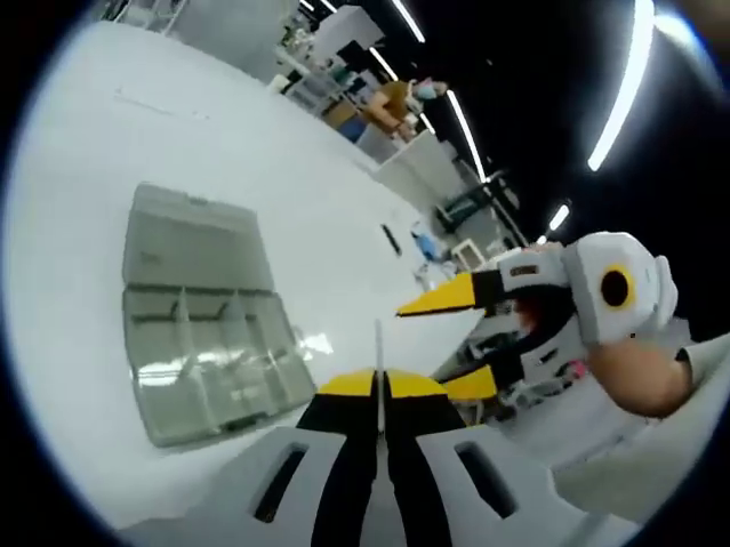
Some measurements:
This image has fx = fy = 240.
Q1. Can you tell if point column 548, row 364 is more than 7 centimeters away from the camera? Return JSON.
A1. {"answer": true}

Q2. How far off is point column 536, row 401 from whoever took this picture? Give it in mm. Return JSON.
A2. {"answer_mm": 1855}

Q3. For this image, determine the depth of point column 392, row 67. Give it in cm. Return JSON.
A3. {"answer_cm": 331.8}

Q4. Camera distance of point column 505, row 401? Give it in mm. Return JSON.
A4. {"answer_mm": 2003}

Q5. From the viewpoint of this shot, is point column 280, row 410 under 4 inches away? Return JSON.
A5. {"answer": false}

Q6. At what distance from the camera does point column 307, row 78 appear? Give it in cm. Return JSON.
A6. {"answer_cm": 203.2}

